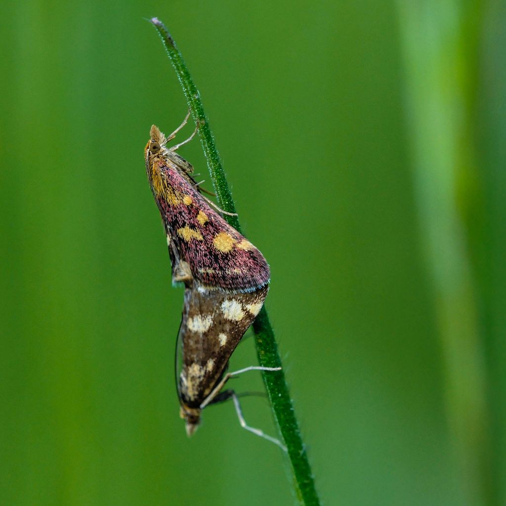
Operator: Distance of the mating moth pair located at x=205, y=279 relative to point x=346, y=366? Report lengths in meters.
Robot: 0.013 m.
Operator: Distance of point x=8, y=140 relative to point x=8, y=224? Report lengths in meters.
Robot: 0.005 m.
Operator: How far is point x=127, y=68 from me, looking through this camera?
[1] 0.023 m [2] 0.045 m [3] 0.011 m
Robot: [2]
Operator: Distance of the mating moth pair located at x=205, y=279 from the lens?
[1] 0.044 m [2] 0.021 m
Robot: [1]
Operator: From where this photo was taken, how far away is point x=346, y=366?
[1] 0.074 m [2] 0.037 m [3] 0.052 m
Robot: [3]
